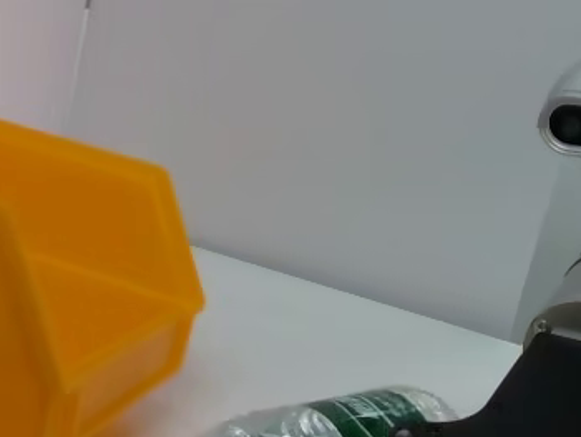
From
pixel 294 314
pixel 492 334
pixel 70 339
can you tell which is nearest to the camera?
pixel 70 339

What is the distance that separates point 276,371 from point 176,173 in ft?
0.950

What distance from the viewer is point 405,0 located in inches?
30.75

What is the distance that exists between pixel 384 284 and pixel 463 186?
10.3cm

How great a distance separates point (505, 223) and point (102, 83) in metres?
0.352

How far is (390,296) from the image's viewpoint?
0.819 metres

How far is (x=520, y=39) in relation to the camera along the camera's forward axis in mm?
768

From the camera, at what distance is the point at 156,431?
491mm

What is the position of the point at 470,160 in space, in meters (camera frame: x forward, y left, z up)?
(0.790, -0.142, 0.046)

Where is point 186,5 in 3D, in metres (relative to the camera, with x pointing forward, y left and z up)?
(0.822, 0.084, 0.172)

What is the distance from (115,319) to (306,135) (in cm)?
35.0

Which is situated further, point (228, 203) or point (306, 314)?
point (228, 203)

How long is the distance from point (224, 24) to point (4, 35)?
0.565ft

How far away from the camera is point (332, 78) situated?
0.804 meters

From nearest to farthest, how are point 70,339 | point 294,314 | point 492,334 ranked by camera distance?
point 70,339
point 294,314
point 492,334

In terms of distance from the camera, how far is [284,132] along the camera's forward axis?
819 millimetres

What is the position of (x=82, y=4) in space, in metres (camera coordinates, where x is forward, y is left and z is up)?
(0.836, 0.170, 0.176)

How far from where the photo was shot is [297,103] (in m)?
0.813

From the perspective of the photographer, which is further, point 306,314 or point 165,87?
point 165,87

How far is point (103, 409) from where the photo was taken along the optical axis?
1.383 feet

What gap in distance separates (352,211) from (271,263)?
3.20 inches

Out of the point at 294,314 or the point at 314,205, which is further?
the point at 314,205

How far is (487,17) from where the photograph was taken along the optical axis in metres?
0.771
